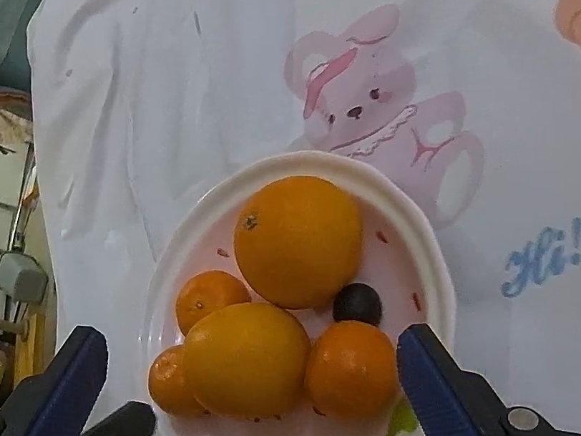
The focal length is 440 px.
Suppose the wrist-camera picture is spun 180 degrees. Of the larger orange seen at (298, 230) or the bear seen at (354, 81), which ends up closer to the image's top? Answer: the larger orange
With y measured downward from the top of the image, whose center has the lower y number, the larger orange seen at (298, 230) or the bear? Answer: the bear
